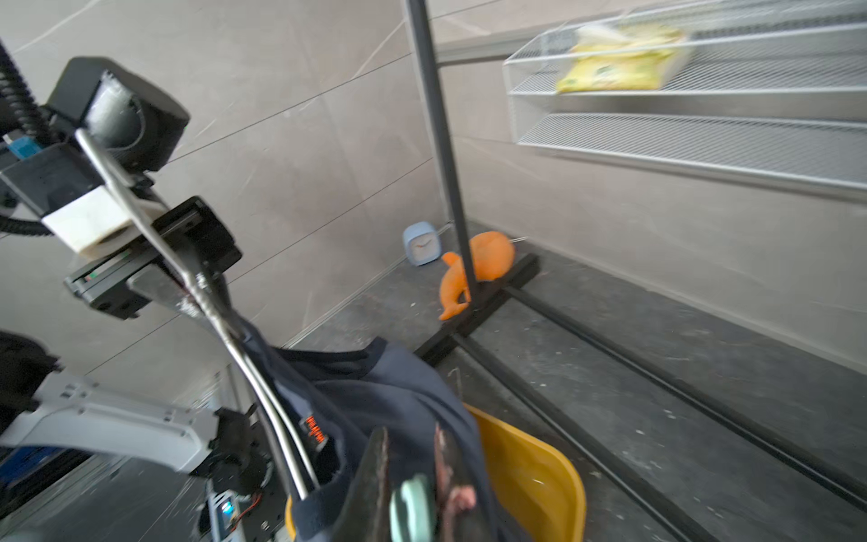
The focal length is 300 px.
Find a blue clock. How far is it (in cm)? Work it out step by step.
Position in the image: (422, 247)
Edge pixels: (415, 223), (428, 262)
Size in pixels = sqrt((428 - 415)^2 + (262 - 223)^2) = 41 px
Physical size ≈ 10.3 cm
Distance = focal length * physical size / size in pixels = 300 * 10.3 / 41 = 75.4 cm
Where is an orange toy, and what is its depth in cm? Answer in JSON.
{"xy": [492, 249], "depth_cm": 67.7}
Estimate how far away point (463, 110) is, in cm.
77.2
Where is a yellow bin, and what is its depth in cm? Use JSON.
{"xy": [537, 484], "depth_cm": 41.6}
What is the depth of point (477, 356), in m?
0.573
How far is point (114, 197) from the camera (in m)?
0.160
